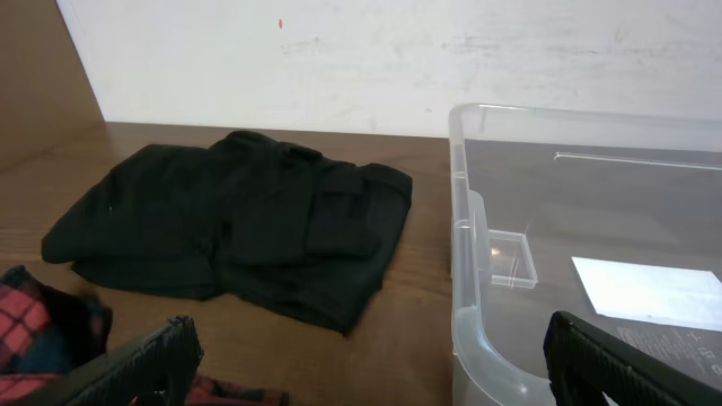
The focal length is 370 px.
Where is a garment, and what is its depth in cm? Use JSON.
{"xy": [246, 218], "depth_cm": 31.0}
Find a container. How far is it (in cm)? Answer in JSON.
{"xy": [582, 185], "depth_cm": 33.8}
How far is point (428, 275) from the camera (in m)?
0.335
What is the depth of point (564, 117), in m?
0.306
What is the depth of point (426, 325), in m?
0.289
